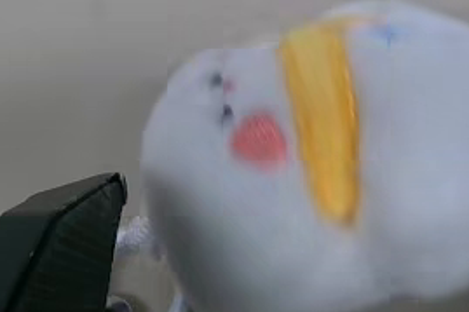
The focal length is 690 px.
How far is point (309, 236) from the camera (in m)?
0.105
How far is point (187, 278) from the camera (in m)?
0.118
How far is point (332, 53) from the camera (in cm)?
11.3
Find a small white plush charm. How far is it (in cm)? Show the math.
Position in the image: (342, 166)
Edge pixels: (310, 23), (371, 306)
Size in pixels = √((371 − 310)² + (306 − 23)²) = 289 px
Actual size ≈ 4.8 cm
Depth = focal length × actual size / size in pixels = 690 × 4.8 / 289 = 11.5 cm
